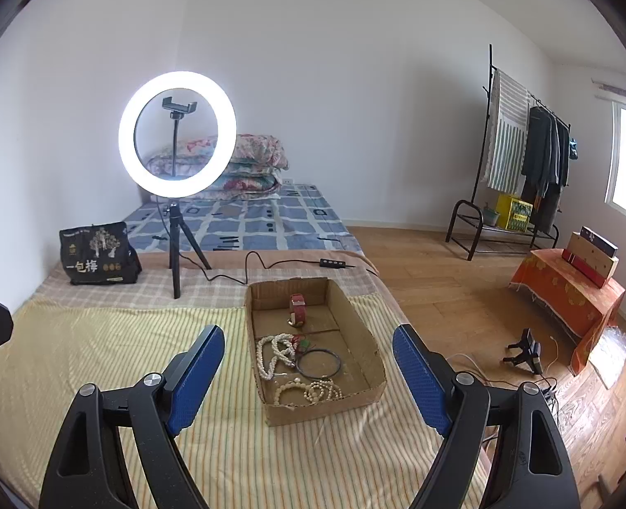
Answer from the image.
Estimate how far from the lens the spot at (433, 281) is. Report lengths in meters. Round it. It's 1.29 meters away.
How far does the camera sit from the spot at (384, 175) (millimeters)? It's roughly 1776 millimeters from the lens.
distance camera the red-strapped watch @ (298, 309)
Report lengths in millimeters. About 418 millimeters.
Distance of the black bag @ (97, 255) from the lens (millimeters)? Roughly 456 millimeters.
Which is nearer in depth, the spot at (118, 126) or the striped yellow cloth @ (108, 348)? Pretty sure it's the striped yellow cloth @ (108, 348).
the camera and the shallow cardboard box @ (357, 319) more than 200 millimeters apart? Yep
